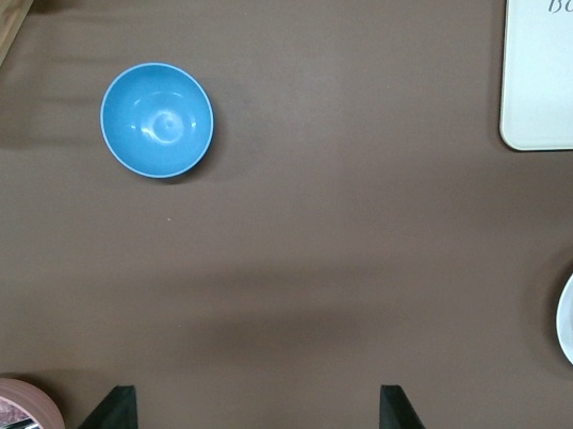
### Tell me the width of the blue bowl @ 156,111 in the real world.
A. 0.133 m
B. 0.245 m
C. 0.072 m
A

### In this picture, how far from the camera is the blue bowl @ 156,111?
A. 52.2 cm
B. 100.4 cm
A

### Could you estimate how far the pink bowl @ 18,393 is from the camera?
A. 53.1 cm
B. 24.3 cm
A

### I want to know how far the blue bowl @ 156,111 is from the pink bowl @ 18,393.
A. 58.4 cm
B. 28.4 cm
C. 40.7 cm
C

